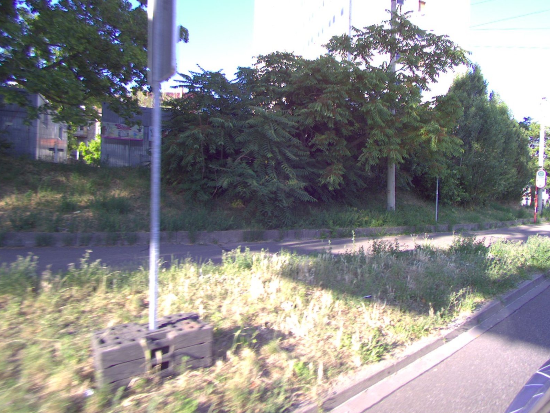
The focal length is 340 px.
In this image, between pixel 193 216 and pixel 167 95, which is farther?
pixel 193 216

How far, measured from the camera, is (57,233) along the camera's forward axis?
7919 millimetres

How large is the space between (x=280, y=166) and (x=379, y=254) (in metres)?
5.01

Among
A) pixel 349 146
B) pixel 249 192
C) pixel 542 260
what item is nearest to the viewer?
pixel 542 260

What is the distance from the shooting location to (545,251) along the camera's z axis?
7.32 m

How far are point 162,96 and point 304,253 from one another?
5853mm

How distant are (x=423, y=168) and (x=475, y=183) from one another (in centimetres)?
517

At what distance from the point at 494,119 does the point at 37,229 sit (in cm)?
2231

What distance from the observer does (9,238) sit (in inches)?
296

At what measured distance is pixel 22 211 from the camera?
905 centimetres

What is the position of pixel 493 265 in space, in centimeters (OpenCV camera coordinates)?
(415, 107, 651)

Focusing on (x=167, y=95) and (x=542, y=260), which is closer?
(x=167, y=95)

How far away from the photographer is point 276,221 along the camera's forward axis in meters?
10.2

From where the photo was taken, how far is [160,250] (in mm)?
7805

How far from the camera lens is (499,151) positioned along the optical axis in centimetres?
1993

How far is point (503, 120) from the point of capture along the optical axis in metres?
22.3

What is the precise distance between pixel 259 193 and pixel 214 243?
1919 millimetres

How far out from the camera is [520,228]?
1742 cm

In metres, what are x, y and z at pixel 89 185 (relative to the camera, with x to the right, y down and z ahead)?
(-5.89, -0.63, 10.78)

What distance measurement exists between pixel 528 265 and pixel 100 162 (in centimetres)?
1298

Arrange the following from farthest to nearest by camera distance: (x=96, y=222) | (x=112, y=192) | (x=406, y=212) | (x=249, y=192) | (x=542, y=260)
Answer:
(x=406, y=212) → (x=112, y=192) → (x=249, y=192) → (x=96, y=222) → (x=542, y=260)

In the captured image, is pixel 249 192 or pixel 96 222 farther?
pixel 249 192

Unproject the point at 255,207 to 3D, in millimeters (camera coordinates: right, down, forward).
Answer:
(-616, 21, 10513)
